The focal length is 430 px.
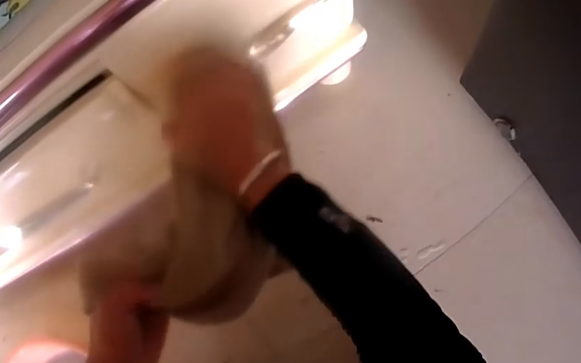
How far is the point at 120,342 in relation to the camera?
290mm

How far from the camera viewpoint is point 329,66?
1.926ft

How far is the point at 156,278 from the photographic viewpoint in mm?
309

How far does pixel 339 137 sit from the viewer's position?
2.213 ft

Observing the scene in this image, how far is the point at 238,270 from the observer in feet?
1.12

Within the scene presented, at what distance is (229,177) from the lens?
36.4cm

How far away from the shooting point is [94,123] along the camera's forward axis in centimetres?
44.8

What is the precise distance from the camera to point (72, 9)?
265mm
